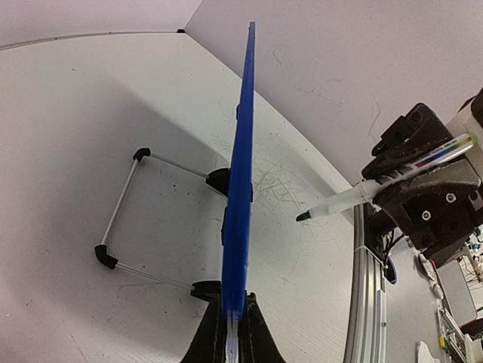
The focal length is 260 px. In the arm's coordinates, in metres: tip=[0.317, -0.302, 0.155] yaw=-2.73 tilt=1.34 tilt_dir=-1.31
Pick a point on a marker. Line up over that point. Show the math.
Marker: at (363, 193)
Where the gripper would land: (137, 347)
Error right in the picture ≈ 0.043 m
Error up in the picture ≈ 0.046 m
Picture right, in the arm's axes = (cos(yaw), sin(yaw)) = (cos(-2.73), sin(-2.73)) = (-0.916, -0.400)
Picture up, in the arm's axes = (-sin(yaw), cos(yaw)) = (0.400, -0.916)
Move = error right × picture right + error up × picture up = 0.043 × (-0.916, -0.400) + 0.046 × (0.400, -0.916) = (-0.021, -0.059) m
Goal = tip + move = (0.317, -0.302) + (-0.021, -0.059) = (0.296, -0.361) m
Distance to move = √((-0.021)² + (-0.059)²) = 0.063 m
Lined up to begin with (within 0.02 m)? 0.063 ≥ 0.02, so no
